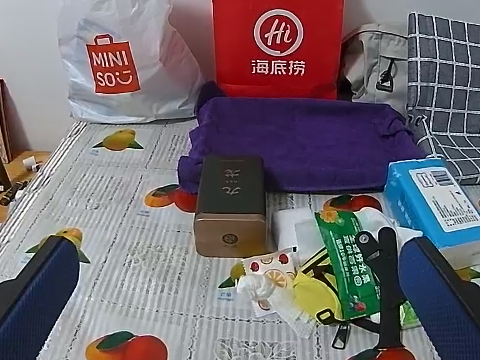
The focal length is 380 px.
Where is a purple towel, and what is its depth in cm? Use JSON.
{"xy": [296, 146], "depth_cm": 62.1}
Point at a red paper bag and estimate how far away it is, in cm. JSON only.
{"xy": [278, 27], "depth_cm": 64.7}
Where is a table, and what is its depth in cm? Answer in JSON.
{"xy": [184, 352], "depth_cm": 32.7}
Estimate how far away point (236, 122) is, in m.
0.668
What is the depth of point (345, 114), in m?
0.689
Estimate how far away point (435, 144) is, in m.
0.565
